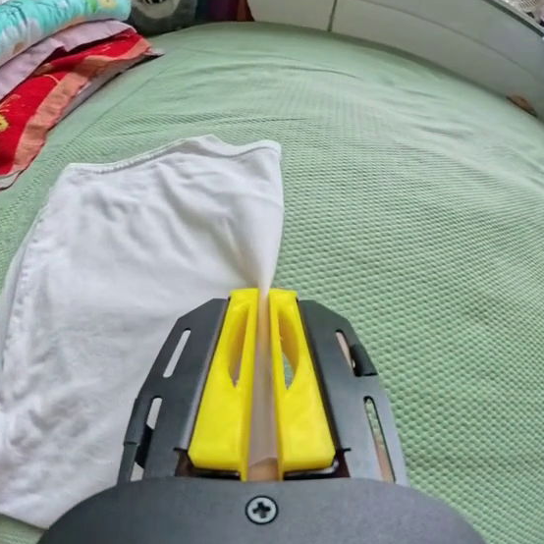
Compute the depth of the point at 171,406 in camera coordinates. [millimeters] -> about 66 millimeters
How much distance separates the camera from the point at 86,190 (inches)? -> about 10.9 inches
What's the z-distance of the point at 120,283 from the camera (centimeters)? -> about 21.1 centimeters
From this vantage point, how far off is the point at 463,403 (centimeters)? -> about 18.1 centimeters
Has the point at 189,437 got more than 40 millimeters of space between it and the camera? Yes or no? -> yes
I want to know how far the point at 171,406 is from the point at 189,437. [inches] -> about 0.4 inches
